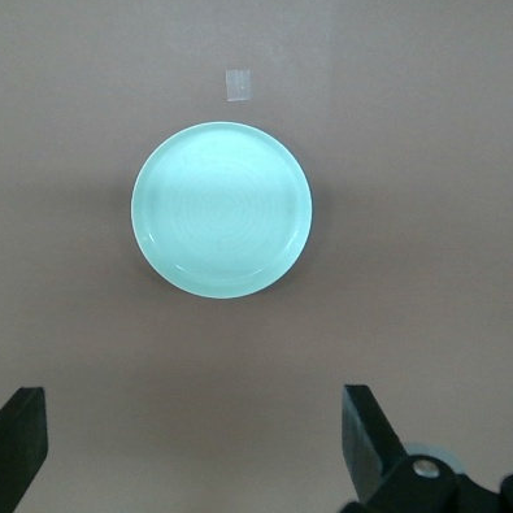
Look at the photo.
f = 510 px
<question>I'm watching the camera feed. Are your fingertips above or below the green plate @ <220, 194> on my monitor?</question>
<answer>below</answer>
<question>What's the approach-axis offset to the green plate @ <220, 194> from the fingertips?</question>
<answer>about 36.5 centimeters</answer>
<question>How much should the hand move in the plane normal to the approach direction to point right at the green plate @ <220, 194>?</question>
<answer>0.3 centimeters to the right, 4.4 centimeters up</answer>
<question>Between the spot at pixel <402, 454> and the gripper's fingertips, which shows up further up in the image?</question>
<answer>the gripper's fingertips</answer>
